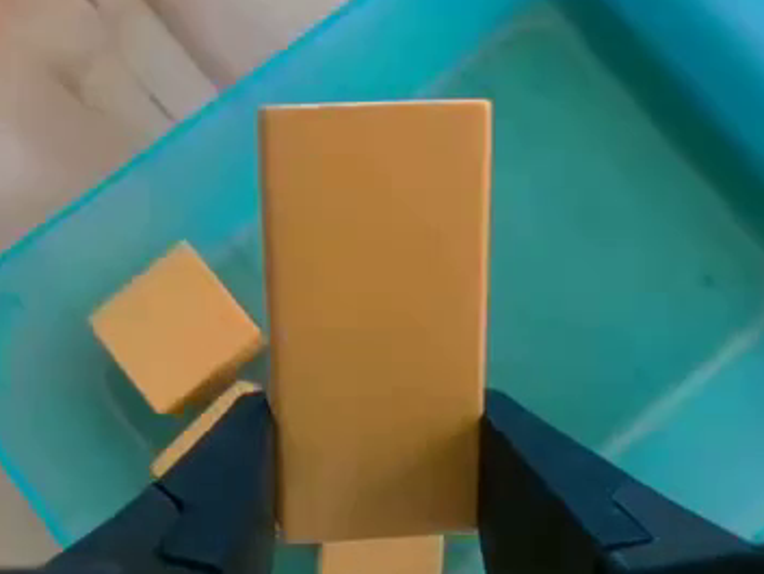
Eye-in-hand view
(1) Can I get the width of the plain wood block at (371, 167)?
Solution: 2.8 centimeters
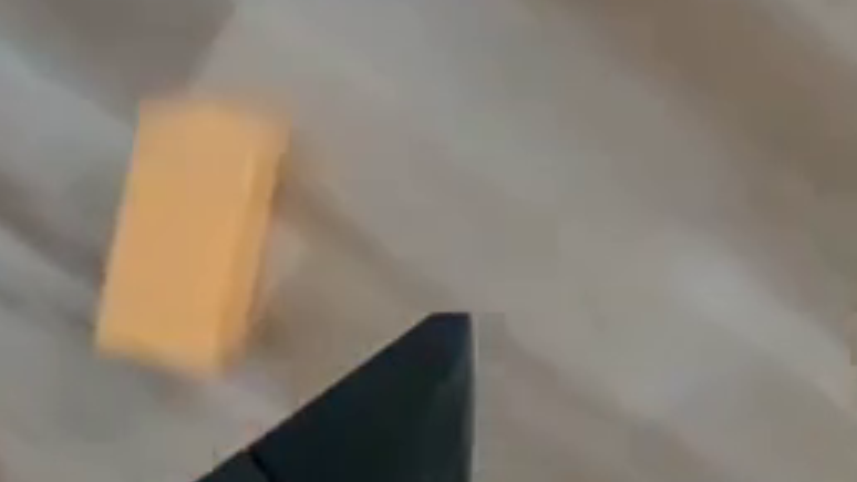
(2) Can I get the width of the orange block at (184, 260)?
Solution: 3.4 centimeters
